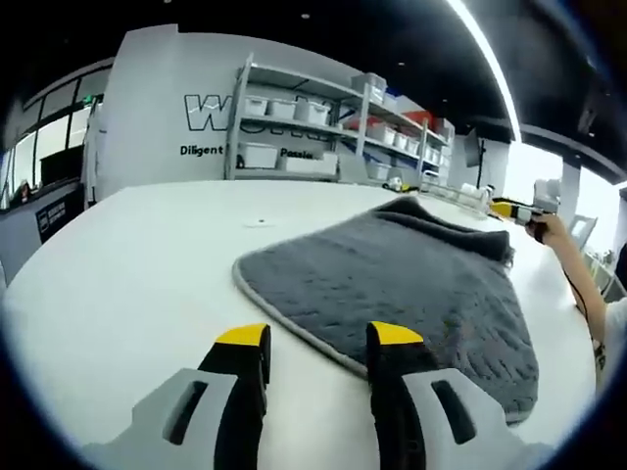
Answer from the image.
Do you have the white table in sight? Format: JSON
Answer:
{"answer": true}
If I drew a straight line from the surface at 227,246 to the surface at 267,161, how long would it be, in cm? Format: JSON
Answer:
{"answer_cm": 214.5}
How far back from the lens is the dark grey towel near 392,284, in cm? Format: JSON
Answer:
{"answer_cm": 20.4}
